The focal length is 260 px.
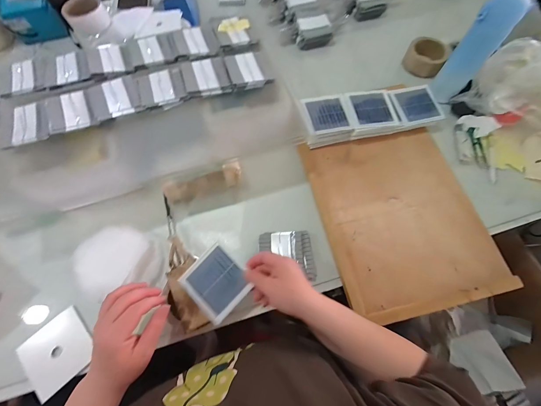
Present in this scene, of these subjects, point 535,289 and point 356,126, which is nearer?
point 356,126

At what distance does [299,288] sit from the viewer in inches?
14.52

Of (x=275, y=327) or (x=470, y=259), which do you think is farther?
(x=275, y=327)

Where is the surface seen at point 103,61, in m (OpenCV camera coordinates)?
(-0.324, -0.276, 0.501)

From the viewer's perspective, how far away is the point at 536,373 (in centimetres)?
81.5

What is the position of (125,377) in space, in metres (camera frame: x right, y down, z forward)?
(-0.179, 0.214, 0.327)

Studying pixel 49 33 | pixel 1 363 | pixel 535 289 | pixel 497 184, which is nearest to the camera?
pixel 1 363

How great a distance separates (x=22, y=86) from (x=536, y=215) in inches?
40.30

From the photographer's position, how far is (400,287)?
465 mm

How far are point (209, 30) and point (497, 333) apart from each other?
118.3 centimetres

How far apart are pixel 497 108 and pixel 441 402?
606 millimetres

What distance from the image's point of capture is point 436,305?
443 millimetres

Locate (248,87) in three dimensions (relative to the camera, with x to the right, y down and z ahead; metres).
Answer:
(-0.041, -0.218, 0.488)

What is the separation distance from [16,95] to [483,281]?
0.903 m

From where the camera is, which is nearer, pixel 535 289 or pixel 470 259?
pixel 470 259

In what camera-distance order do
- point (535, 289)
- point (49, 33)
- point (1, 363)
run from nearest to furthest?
point (1, 363) → point (49, 33) → point (535, 289)

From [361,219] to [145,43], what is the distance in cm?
56.0

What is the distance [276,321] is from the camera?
812 millimetres

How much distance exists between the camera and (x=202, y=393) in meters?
0.298

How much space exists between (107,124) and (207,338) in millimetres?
607

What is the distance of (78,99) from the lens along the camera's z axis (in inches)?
18.45

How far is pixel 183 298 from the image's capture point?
0.425 metres

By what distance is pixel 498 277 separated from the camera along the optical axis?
45.8 centimetres
